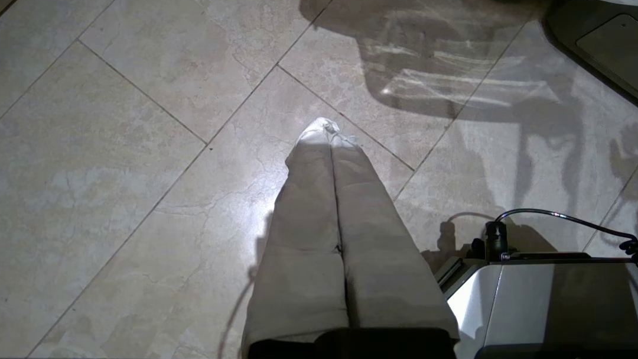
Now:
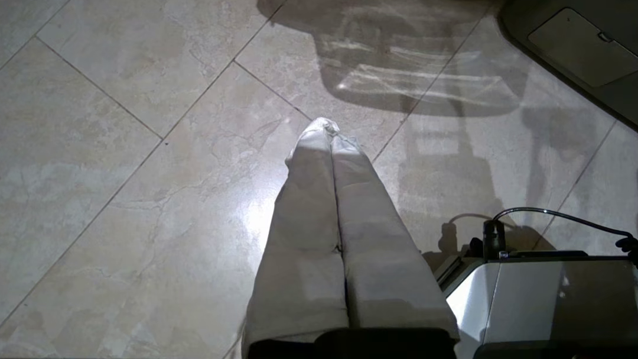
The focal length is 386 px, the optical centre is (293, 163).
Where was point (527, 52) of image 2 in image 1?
[573, 57]
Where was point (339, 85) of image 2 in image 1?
[384, 90]
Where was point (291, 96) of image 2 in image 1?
[335, 101]
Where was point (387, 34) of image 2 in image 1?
[431, 38]
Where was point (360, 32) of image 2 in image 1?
[403, 37]
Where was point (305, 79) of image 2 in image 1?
[349, 84]
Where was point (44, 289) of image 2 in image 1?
[91, 294]
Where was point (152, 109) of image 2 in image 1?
[196, 114]
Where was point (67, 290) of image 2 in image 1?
[115, 295]
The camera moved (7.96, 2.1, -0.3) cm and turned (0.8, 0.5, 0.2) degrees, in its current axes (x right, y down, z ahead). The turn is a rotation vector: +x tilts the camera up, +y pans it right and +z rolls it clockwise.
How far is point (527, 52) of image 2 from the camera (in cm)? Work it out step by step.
In image 1: (573, 57)
Lens distortion: small
With the camera's turn undone = (573, 57) rotated by (-0.8, -0.5, -0.2) degrees = (567, 62)
Shift in x = 567 − 527 = 40 px
Pixels from centre = 567 − 293 = 274 px
Depth = (focal length × move right − pixels from centre × move ahead) / shift = (386 × 7.96 − 274 × (-0.3)) / 40 = (3072.56 − (-82.2)) / 40 = 3154.76 / 40 = 78.9 cm
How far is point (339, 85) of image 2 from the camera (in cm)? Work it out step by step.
In image 1: (384, 90)
Lens distortion: small
With the camera's turn undone = (384, 90) rotated by (-0.8, -0.5, -0.2) degrees = (380, 95)
Shift in x = 380 − 339 = 41 px
Pixels from centre = 380 − 293 = 87 px
Depth = (focal length × move right − pixels from centre × move ahead) / shift = (386 × 7.96 − 87 × (-0.3)) / 41 = (3072.56 − (-26.1)) / 41 = 3098.66 / 41 = 75.6 cm
